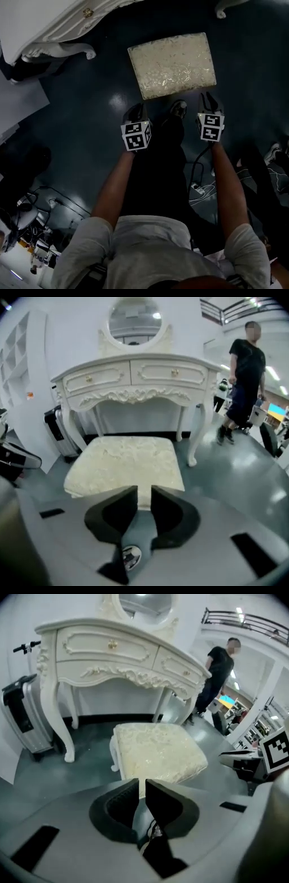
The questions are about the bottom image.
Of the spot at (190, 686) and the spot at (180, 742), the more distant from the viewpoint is the spot at (190, 686).
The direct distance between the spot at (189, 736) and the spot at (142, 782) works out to 0.312 meters.
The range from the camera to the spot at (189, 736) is 0.383 meters.
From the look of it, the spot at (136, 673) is 0.310 meters from the camera.
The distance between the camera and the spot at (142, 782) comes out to 0.195 meters.
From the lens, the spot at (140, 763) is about 0.224 meters away.
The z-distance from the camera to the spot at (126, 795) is 0.074 meters.
